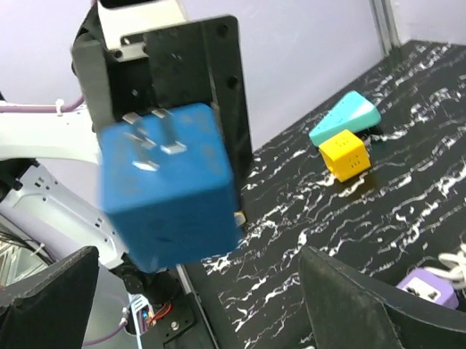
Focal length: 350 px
Between the purple power strip seen at (421, 283) and the blue socket block seen at (171, 212), which would max() with key set to pixel x return, the purple power strip seen at (421, 283) or the blue socket block seen at (171, 212)? the purple power strip
When swapping the blue socket block seen at (171, 212) and the purple power strip seen at (421, 283), which object travels toward the right of the frame: the purple power strip seen at (421, 283) or the blue socket block seen at (171, 212)? the blue socket block
Applying a synthetic depth-of-field filter focused right near the lens, which would lose less detail, the purple power strip seen at (421, 283) or the blue socket block seen at (171, 212)? the blue socket block
Moving straight at a fixed speed, which of the purple power strip seen at (421, 283) or the blue socket block seen at (171, 212) would take the camera more seconds to touch? the purple power strip
